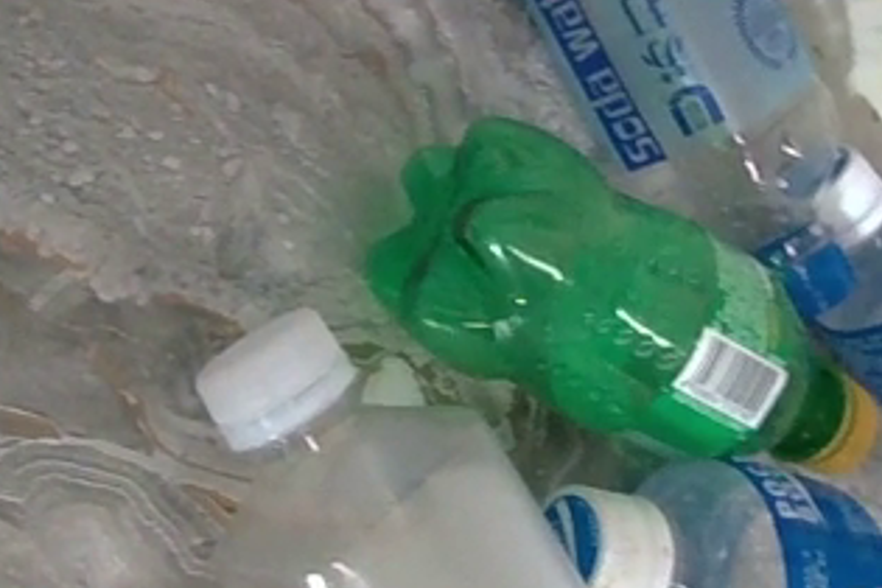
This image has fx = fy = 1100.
If someone behind the camera can't find the white-capped bottle near column 401, row 586, should I say check to the right or left of the green bottle near column 539, row 278?
A) left
B) right
=> A) left
After rotating the image 180 degrees, is the white-capped bottle near column 401, row 586 on the left or right of the green bottle near column 539, row 278?
A) left
B) right
=> B) right
